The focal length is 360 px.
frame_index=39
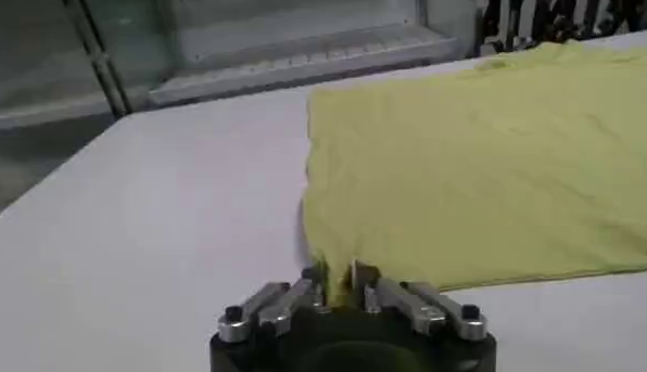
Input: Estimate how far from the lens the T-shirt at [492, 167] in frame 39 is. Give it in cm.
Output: Roughly 30.9 cm.
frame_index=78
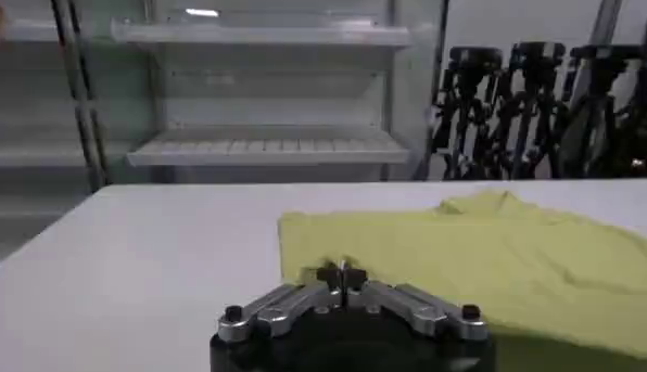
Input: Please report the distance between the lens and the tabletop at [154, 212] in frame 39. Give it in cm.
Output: About 32.7 cm.
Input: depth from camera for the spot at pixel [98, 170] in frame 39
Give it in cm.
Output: 43.0 cm or so.
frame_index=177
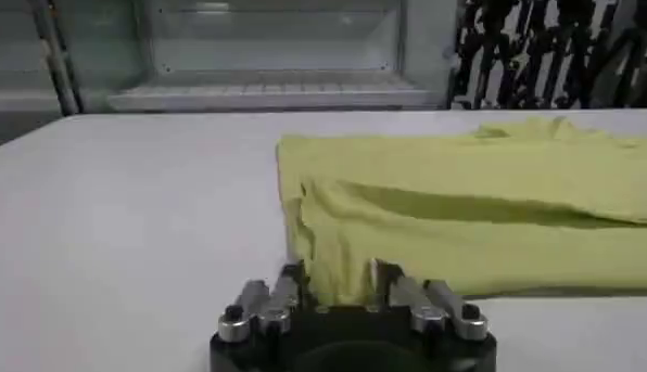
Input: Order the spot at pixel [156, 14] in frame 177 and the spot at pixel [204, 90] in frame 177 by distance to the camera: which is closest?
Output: That's the spot at pixel [204, 90] in frame 177.
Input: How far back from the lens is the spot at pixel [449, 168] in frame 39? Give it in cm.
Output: The spot at pixel [449, 168] in frame 39 sits about 31.7 cm away.
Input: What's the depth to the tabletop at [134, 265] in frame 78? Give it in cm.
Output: Approximately 42.9 cm.
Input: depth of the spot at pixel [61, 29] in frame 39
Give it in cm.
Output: About 129.1 cm.
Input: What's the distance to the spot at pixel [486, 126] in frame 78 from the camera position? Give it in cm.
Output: It's roughly 119.6 cm from the lens.
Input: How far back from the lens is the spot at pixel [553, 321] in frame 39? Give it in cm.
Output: Somewhere near 18.0 cm.
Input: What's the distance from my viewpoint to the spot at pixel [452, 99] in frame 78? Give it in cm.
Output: Maybe 135.3 cm.
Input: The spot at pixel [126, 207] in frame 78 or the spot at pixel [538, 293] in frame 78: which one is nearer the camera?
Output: The spot at pixel [538, 293] in frame 78 is closest.
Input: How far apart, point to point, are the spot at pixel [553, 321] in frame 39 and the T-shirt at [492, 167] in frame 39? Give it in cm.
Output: Around 15.7 cm, point to point.
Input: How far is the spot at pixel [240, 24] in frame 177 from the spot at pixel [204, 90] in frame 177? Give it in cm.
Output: approx 36.1 cm
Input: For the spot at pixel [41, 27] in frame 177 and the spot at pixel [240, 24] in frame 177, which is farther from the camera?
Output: I'd go with the spot at pixel [240, 24] in frame 177.
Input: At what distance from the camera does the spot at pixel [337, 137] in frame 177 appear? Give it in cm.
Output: 45.2 cm.
